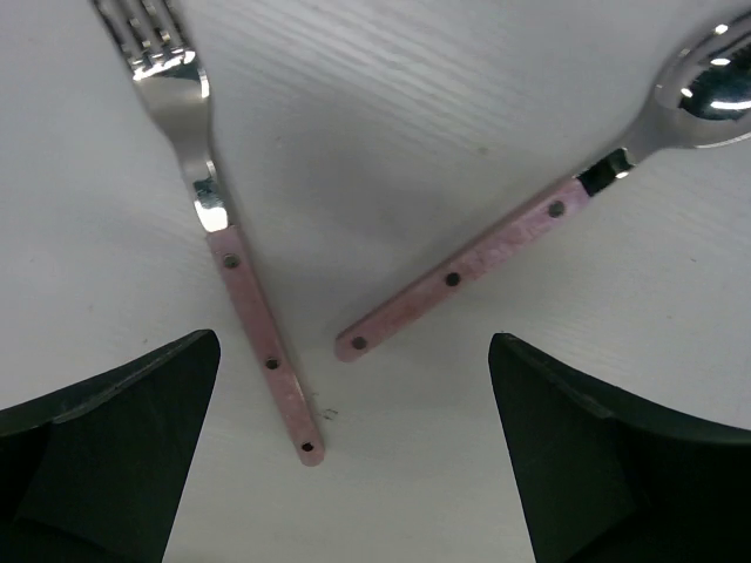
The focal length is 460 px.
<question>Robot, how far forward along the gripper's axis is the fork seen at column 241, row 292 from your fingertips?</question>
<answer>3.1 centimeters.</answer>
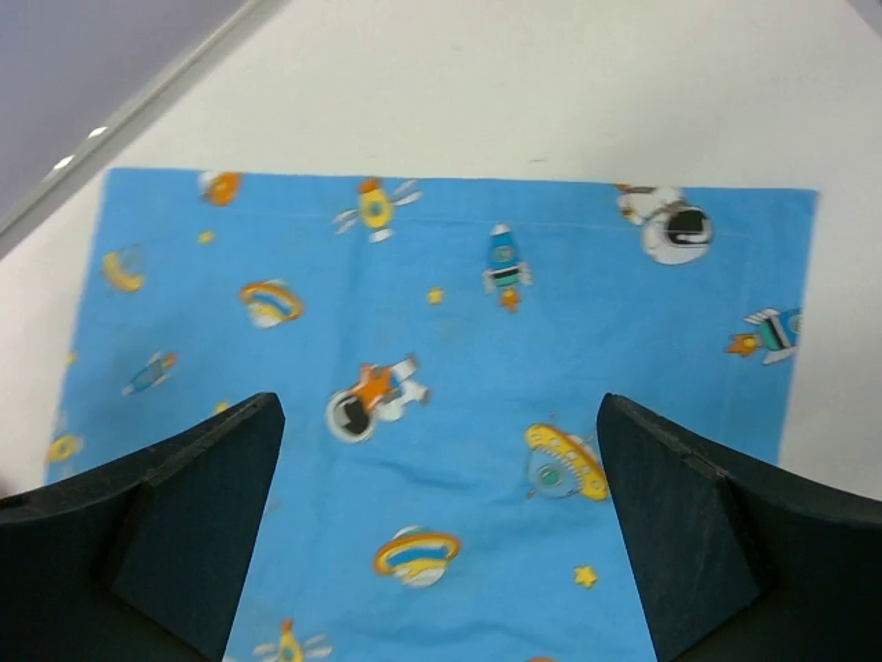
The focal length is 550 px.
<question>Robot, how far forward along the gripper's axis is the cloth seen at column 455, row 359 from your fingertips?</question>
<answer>12.9 centimeters.</answer>
